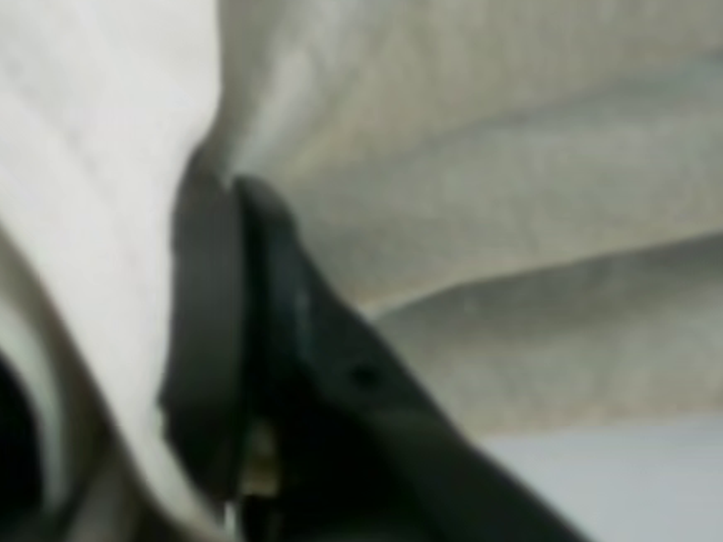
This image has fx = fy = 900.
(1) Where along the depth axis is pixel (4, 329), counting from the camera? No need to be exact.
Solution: Approximately 8cm
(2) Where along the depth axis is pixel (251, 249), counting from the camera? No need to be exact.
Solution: Approximately 10cm
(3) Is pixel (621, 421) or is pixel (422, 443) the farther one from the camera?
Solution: Pixel (621, 421)
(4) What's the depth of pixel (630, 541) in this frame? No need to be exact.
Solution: Approximately 13cm
